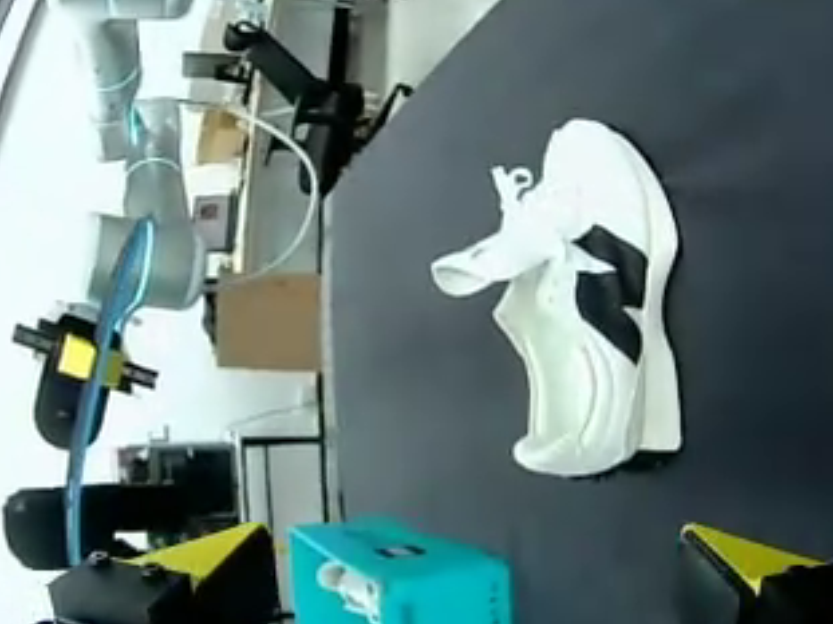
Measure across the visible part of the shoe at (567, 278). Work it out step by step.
True span ≈ 24.1 cm
Opposite edges: (518, 169), (644, 447)
Apparent span = √((644 - 518)² + (447 - 169)²) = 305 px
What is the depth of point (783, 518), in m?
0.32
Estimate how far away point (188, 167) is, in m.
3.18
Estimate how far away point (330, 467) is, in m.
3.39
